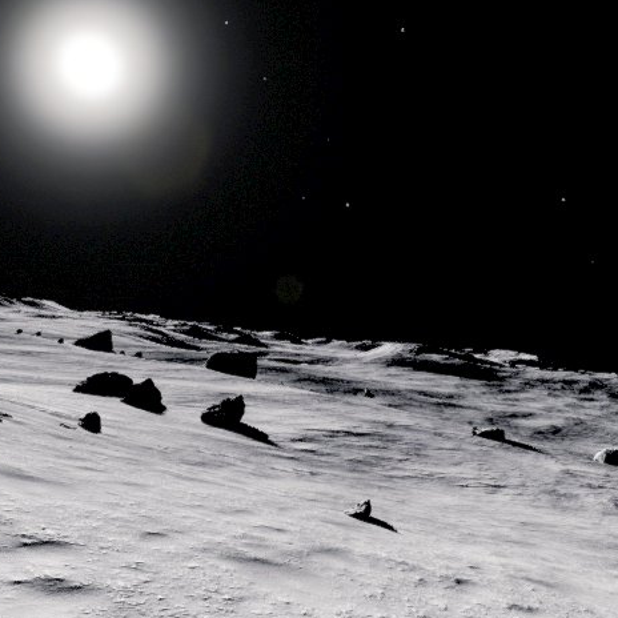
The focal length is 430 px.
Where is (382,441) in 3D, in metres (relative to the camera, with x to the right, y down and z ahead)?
(5.58, 10.20, 30.52)

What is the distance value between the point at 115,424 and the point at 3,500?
1392 cm

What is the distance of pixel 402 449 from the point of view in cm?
2824

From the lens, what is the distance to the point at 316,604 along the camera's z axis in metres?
4.26

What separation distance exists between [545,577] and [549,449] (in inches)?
1563

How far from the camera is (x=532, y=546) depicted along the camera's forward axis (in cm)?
1086

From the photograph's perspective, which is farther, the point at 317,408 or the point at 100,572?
the point at 317,408

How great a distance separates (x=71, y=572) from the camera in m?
3.79

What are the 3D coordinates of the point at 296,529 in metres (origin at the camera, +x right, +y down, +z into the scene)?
(-0.22, 4.14, 7.51)

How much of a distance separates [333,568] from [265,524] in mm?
2027

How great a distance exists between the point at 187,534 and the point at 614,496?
1050 inches

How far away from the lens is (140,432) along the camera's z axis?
1777 centimetres

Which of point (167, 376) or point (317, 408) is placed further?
point (167, 376)

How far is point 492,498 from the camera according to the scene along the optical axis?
1791cm

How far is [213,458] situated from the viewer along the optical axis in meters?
15.5

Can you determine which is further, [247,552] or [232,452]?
[232,452]

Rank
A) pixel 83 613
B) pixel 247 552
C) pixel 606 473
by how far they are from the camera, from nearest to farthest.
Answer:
1. pixel 83 613
2. pixel 247 552
3. pixel 606 473

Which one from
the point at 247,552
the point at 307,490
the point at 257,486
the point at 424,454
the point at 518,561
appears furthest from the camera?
the point at 424,454

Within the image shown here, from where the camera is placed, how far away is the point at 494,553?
9334mm

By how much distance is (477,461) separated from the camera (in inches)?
1074

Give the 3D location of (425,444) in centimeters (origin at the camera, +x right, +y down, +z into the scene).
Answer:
(919, 1091, 3176)

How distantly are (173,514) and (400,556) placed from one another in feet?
13.3

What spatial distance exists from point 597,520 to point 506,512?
15.6 ft
